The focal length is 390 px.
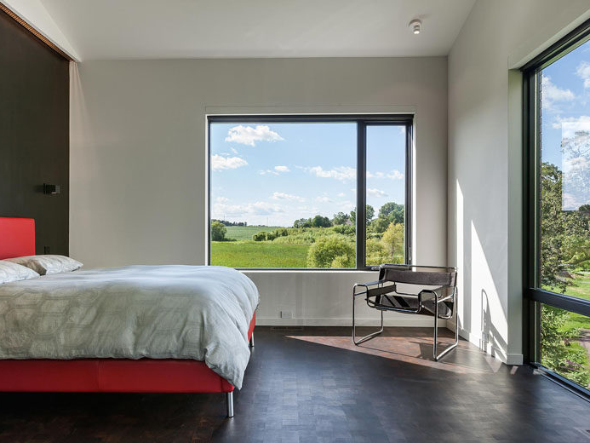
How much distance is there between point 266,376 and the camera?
2811 mm

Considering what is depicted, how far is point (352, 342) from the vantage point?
3.72 meters

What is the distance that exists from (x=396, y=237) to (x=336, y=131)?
1415 mm

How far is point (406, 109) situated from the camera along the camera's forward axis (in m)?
4.47

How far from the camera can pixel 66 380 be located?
2.15 meters

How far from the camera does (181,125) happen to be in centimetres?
443

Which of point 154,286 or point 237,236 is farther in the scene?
point 237,236

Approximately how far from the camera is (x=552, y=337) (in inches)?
117

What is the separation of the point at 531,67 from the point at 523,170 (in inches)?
31.5

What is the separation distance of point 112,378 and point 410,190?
3.61 m

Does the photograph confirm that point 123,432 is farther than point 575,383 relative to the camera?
No

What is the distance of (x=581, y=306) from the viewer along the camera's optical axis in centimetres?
261

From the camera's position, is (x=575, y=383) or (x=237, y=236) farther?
(x=237, y=236)

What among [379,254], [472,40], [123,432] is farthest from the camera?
[379,254]

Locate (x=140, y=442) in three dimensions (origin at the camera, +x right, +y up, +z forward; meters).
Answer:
(-0.77, -1.09, 1.91)

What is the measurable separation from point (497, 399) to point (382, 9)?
3508 millimetres

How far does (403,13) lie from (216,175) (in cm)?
261

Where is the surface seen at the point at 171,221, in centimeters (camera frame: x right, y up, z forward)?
(-141, 0, 443)

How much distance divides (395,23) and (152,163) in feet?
9.83

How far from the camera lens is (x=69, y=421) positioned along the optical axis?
83.7 inches

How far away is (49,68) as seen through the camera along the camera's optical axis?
4035 millimetres

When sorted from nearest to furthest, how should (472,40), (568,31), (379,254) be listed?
1. (568,31)
2. (472,40)
3. (379,254)

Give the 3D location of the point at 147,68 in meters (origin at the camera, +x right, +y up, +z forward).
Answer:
(-1.69, 1.75, 4.44)
